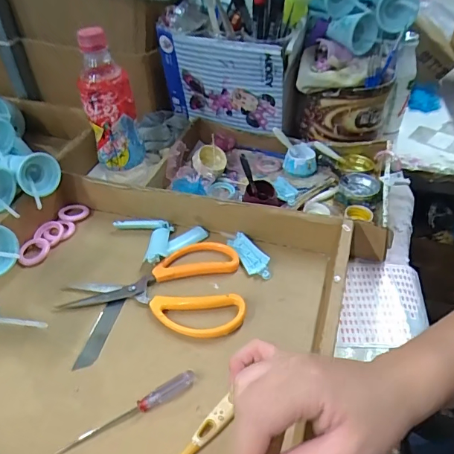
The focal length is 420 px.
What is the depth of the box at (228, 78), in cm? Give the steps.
Edges: (164, 71), (282, 91)
Actual size ≈ 16.6 cm
Apparent size = sqrt((282 - 164)^2 + (91 - 71)^2) = 120 px
Depth = focal length * actual size / apparent size = 420 * 16.6 / 120 = 58.1 cm
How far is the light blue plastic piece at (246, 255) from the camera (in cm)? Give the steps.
Edges: (228, 239), (270, 277)
Actual size ≈ 6.4 cm
Apparent size = sqrt((270 - 228)^2 + (277 - 239)^2) = 57 px
Depth = focal length * actual size / apparent size = 420 * 6.4 / 57 = 47.2 cm
